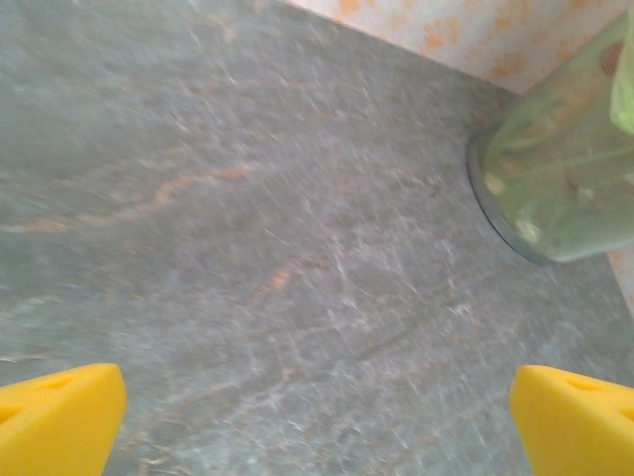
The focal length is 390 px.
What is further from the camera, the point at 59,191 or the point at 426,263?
the point at 426,263

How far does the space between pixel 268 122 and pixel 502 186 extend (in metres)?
0.306

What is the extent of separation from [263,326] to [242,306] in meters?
0.022

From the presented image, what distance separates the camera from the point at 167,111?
1.069ft

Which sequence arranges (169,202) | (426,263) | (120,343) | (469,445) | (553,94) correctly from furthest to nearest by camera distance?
1. (553,94)
2. (426,263)
3. (469,445)
4. (169,202)
5. (120,343)

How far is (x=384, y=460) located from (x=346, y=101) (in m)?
0.356

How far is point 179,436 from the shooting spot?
24.3 cm

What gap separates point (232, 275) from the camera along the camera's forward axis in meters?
0.300

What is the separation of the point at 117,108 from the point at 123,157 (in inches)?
1.74

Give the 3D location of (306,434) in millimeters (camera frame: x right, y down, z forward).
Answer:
(-4, 142, 281)

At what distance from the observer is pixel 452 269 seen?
0.419m

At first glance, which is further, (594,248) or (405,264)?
(594,248)

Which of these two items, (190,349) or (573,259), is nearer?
(190,349)

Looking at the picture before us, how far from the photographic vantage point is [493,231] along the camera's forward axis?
1.578 feet

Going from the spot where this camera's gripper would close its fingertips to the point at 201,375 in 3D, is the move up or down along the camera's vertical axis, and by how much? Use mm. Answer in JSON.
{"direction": "down", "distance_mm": 57}

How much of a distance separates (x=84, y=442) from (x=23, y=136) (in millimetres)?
265

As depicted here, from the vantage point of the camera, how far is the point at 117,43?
32.8 centimetres

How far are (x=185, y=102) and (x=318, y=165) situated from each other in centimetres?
13.3

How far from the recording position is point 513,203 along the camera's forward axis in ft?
1.572

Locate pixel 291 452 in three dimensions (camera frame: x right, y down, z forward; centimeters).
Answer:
(-1.4, 15.0, 27.1)

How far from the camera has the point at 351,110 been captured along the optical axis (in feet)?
1.436

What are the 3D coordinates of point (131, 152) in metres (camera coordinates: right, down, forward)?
(-0.139, -0.067, 0.298)

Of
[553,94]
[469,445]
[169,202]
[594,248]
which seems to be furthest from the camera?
[594,248]

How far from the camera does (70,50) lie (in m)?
0.305

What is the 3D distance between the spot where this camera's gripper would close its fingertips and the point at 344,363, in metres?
0.234

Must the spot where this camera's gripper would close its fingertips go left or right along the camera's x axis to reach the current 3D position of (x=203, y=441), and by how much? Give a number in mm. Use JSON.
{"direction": "left", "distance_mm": 71}

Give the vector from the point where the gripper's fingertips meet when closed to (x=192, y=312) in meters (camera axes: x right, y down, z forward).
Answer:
(-0.086, 0.018, 0.181)
